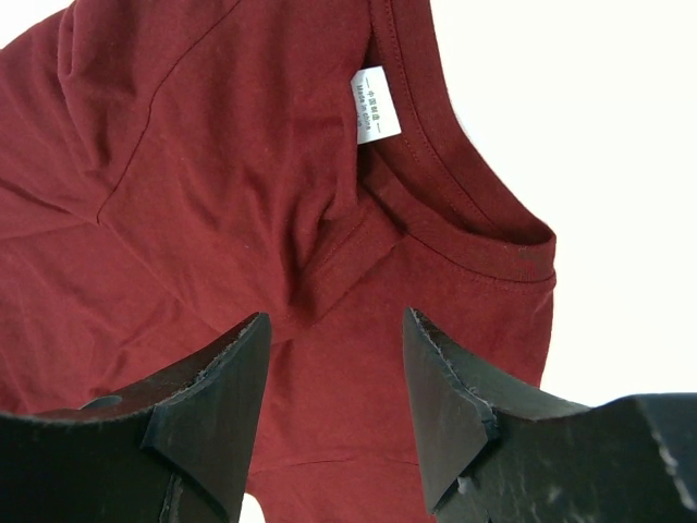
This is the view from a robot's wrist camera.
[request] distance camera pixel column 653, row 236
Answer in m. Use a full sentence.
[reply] In this image, the depth of pixel column 653, row 236 is roughly 0.186m.
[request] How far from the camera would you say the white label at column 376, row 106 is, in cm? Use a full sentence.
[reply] The camera is separated from the white label at column 376, row 106 by 19.1cm.
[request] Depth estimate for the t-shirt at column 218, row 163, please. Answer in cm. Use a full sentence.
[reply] Along the camera's viewing axis, the t-shirt at column 218, row 163 is 22.4cm out.
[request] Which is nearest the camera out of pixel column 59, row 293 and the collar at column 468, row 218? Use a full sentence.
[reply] Between pixel column 59, row 293 and the collar at column 468, row 218, the one that comes first in depth is the collar at column 468, row 218.
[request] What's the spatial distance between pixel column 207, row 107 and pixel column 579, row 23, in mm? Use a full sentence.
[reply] Between pixel column 207, row 107 and pixel column 579, row 23, the distance is 166mm.
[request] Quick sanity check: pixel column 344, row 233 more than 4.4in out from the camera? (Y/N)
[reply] Y
